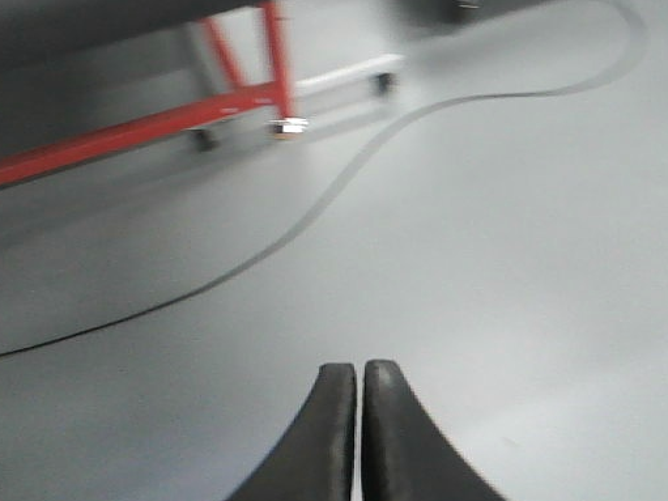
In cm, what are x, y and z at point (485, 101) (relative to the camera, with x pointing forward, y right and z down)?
(166.4, 39.3, -38.8)

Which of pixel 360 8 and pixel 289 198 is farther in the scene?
pixel 360 8

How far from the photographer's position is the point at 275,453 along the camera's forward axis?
0.10 metres

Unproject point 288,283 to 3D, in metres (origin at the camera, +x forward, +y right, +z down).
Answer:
(1.347, -0.095, 0.068)

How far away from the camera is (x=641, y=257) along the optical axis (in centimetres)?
131.7

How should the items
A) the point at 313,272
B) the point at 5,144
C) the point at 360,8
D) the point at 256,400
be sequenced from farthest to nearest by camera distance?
1. the point at 360,8
2. the point at 5,144
3. the point at 313,272
4. the point at 256,400

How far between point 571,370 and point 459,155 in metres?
0.60

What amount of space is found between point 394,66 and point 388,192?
0.38 meters

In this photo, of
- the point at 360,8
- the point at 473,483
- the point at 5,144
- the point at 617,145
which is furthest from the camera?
the point at 360,8

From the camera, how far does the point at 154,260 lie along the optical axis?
1.41 metres

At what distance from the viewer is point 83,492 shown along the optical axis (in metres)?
1.03

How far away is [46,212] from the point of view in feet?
5.00

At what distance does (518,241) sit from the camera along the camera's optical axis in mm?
1370

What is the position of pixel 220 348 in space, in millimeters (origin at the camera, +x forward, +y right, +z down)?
(1261, -220, 190)

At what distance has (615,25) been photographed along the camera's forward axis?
182.5 cm

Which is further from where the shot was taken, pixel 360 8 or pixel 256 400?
pixel 360 8

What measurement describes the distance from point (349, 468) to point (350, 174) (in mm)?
1462

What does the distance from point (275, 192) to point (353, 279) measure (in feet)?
1.04

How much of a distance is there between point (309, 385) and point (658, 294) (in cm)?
70.6

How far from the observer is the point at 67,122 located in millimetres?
1735

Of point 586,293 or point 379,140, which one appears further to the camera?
point 379,140

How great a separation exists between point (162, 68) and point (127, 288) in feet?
2.48

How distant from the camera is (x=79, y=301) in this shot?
135.6 centimetres
